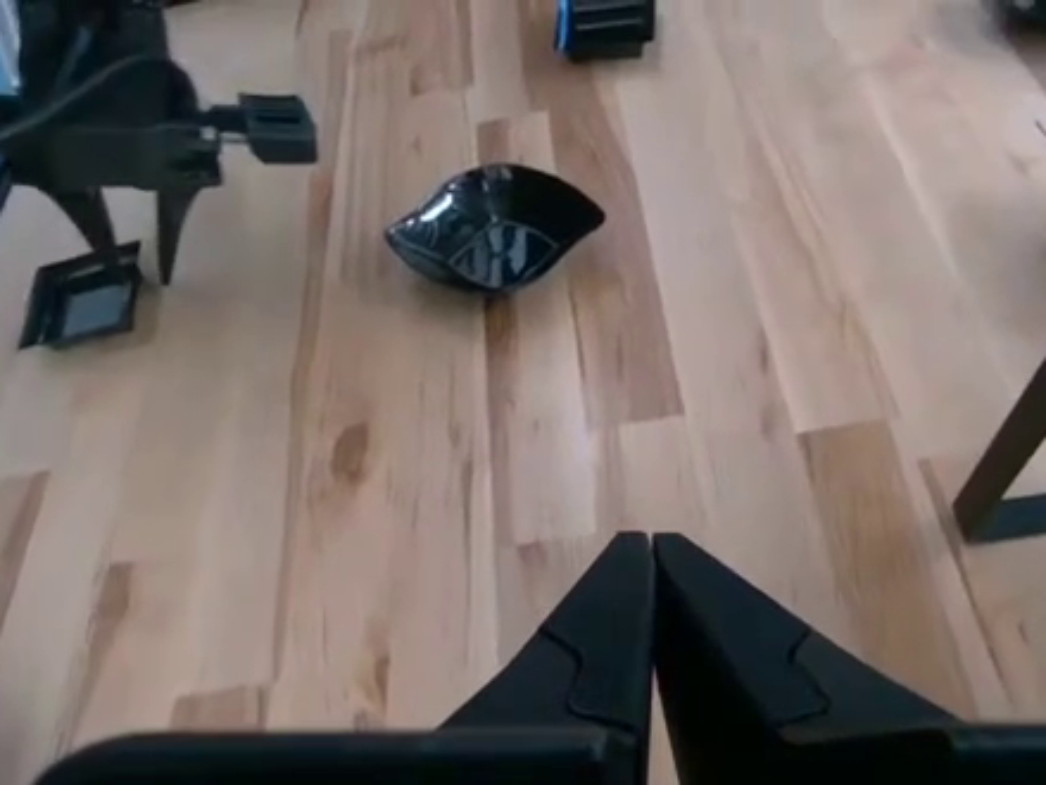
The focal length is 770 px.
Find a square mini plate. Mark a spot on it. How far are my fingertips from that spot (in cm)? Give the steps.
Where the fingertips would meet: at (660, 562), depth ≈ 10.9 cm
Square mini plate: at (82, 310), depth ≈ 41.5 cm
Forward = object depth − fingertip depth = 41.5 − 10.9 = 30.6 cm
Right of the fingertips ≈ -28.4 cm
Down from the fingertips ≈ -8.4 cm
Straight-line distance = √(forward² + right² + down²) = √(30.6² + (-28.4)² + (-8.4)²) = 42.6 cm
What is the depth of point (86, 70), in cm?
32.7
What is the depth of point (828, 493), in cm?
30.7
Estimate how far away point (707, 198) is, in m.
0.40
